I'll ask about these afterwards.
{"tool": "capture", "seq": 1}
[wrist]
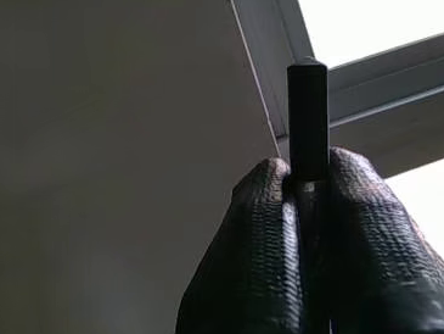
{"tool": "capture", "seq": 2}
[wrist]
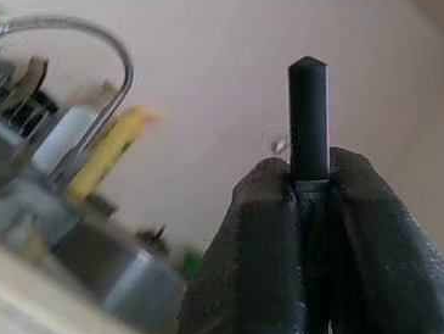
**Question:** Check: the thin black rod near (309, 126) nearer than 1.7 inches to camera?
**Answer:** No.

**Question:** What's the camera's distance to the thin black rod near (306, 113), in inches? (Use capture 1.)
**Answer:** Measured from the camera, the thin black rod near (306, 113) is 3.1 inches away.

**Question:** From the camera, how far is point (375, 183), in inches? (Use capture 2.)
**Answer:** The estimated depth of point (375, 183) from the camera is 3.2 inches.

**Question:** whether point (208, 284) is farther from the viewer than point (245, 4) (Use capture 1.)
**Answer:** No.

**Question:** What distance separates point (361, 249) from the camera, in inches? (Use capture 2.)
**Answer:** From the lens, point (361, 249) is about 2.6 inches away.

